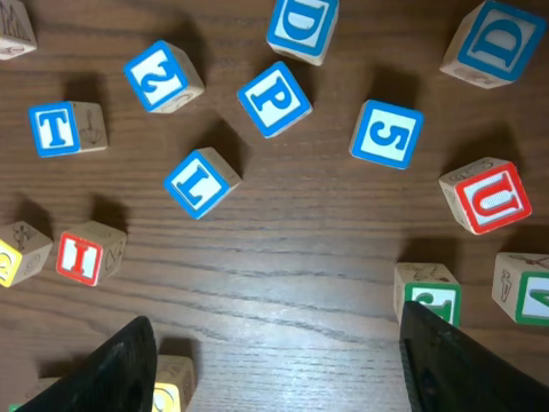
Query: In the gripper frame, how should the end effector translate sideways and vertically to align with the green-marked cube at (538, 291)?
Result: 14.3 cm right, 5.1 cm down.
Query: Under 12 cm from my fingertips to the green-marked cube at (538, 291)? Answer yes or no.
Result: No.
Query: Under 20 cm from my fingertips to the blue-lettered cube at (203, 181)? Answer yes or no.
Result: Yes.
